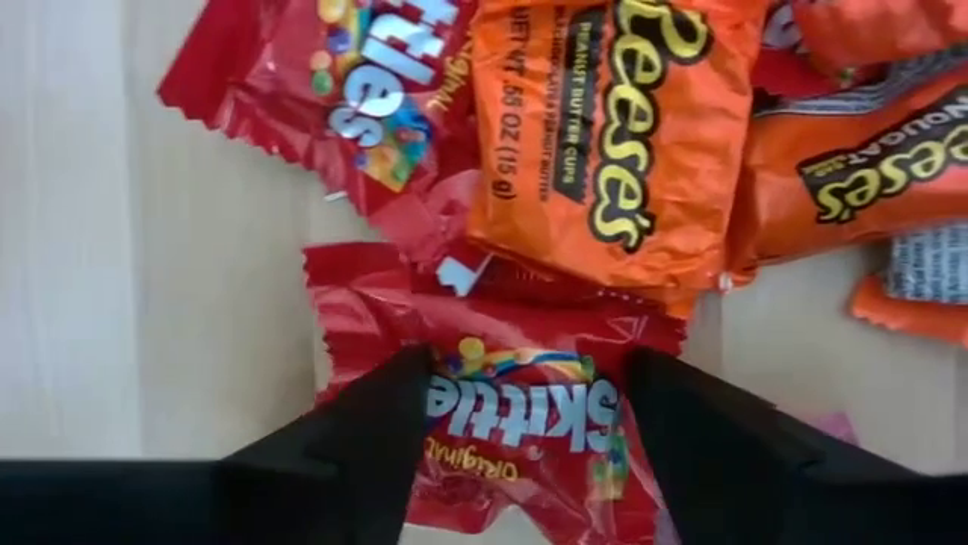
[request] how should the end effector move to reach the orange candy packet located at <862, 32>, relative to itself
In centimetres, please.
[reply] Right 4.8 cm; up 6.5 cm; back 1.2 cm
